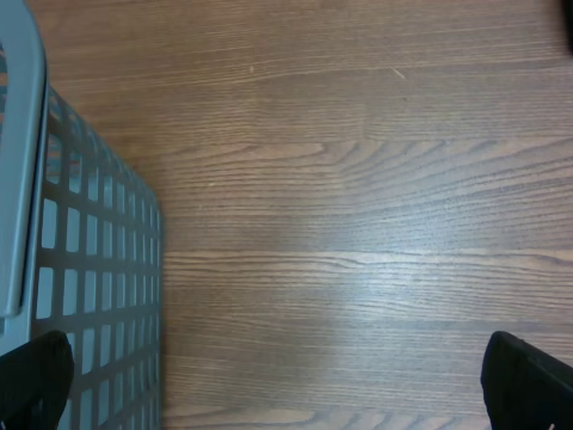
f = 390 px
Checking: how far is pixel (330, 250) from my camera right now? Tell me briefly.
From the viewpoint of this photo, pixel (330, 250) is 424 mm away.

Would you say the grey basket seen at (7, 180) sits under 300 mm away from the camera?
Yes

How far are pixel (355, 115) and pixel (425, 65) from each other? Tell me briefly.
The vector from pixel (355, 115) to pixel (425, 65) has a length of 101 mm.

